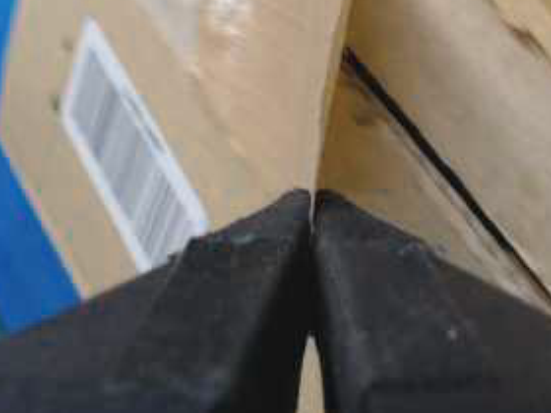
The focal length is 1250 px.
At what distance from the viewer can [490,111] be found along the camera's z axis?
0.558ft

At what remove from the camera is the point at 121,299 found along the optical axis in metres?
0.101

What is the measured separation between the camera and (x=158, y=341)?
9.0 centimetres

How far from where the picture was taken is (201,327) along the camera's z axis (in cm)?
9.3

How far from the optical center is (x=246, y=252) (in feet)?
0.394

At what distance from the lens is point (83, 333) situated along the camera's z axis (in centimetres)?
9.2

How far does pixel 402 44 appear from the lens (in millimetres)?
185

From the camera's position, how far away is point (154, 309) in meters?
0.099

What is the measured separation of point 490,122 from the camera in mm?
170
